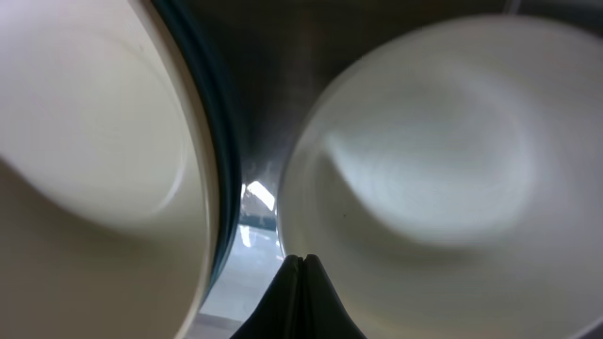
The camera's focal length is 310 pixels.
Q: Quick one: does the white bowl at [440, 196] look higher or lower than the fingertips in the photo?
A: Higher
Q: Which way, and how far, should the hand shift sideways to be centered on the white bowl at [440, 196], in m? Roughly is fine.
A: Right by 0.07 m
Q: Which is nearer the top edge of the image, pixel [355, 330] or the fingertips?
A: The fingertips
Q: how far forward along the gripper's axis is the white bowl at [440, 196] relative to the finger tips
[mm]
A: 65 mm
